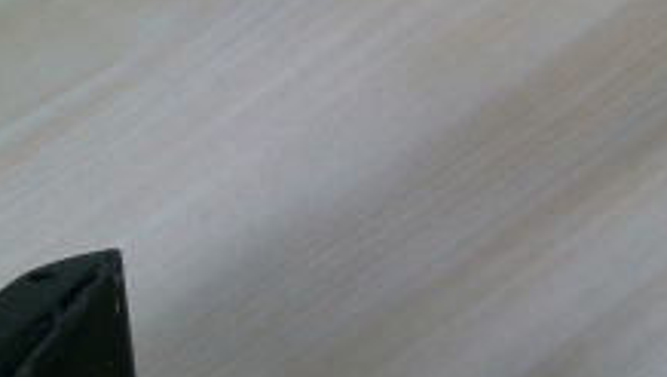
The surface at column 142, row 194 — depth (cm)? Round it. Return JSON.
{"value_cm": 17}
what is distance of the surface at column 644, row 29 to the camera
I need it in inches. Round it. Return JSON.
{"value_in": 7}
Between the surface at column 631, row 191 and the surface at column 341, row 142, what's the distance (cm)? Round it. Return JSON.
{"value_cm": 7}
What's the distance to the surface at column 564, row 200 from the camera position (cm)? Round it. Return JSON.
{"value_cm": 16}
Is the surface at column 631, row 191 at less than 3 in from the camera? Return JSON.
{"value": false}
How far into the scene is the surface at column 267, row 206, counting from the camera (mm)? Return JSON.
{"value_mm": 163}
